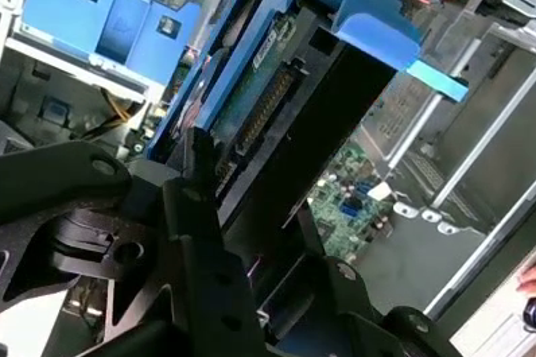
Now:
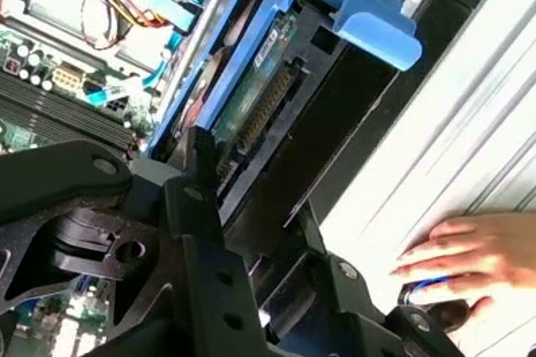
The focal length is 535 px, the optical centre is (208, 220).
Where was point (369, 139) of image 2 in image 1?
out of view
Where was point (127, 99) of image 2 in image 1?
hidden
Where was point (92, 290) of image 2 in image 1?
hidden
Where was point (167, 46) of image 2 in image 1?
hidden
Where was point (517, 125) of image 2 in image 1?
out of view
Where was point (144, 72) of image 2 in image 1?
hidden
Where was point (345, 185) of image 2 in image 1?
out of view
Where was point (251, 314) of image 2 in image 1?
on the gripper
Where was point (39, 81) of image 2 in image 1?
hidden
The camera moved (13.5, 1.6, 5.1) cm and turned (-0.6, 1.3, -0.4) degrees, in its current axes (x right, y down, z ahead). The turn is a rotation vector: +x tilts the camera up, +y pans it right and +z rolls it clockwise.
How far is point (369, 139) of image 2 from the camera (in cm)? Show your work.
In image 1: out of view, so can't triangulate
Depth by eye ~ 26.4 cm
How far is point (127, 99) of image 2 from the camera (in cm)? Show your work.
In image 1: hidden, so can't triangulate
Depth by eye ~ 40.9 cm
